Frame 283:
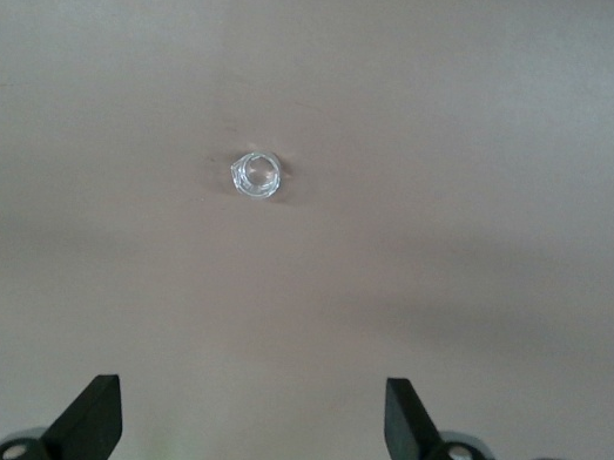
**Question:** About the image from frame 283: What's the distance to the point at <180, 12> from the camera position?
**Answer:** approximately 18.8 inches

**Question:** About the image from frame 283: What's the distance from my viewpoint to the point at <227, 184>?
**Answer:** approximately 20.8 inches

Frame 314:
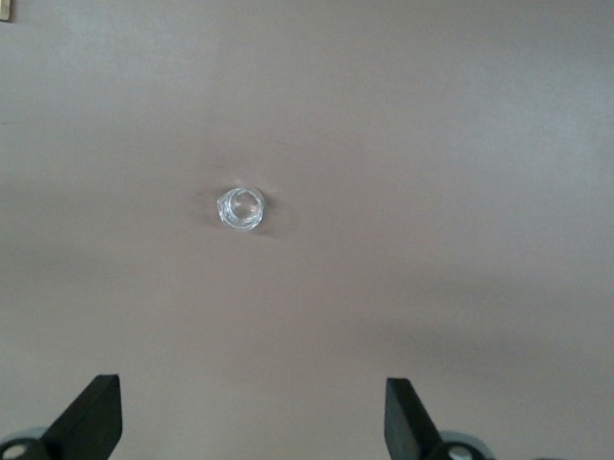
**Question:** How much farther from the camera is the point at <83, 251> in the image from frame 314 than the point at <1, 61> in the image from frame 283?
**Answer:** 3.0 inches

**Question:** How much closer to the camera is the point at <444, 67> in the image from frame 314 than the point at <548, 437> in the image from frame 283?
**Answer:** 3.4 inches

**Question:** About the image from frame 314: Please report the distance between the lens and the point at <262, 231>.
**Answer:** approximately 22.2 inches

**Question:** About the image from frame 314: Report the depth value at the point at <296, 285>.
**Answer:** approximately 22.8 inches

